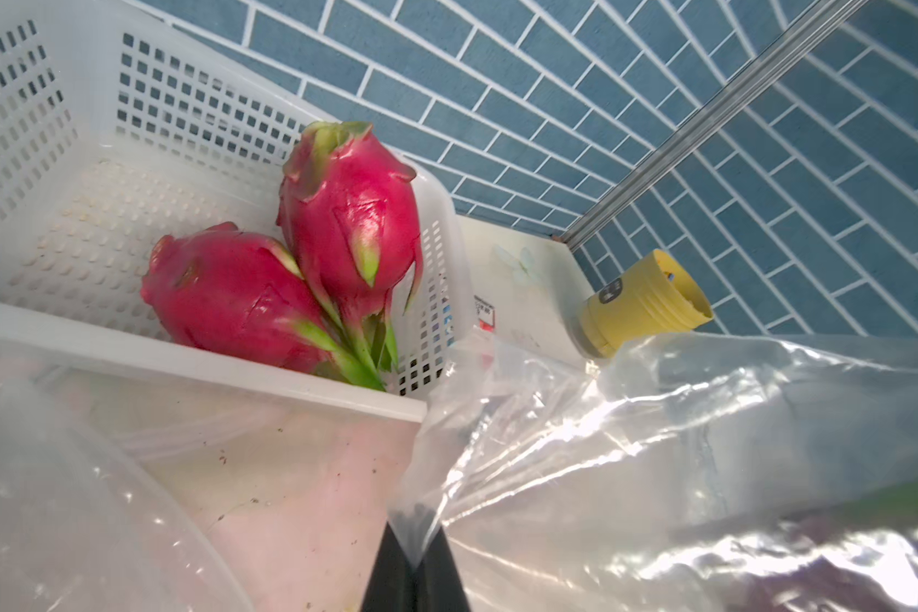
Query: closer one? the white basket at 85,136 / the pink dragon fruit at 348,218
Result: the pink dragon fruit
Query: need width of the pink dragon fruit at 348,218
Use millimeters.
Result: roughly 85 millimeters
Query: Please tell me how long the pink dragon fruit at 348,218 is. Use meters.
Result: roughly 0.153 meters
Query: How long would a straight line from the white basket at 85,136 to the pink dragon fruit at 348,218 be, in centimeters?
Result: roughly 25.4 centimeters
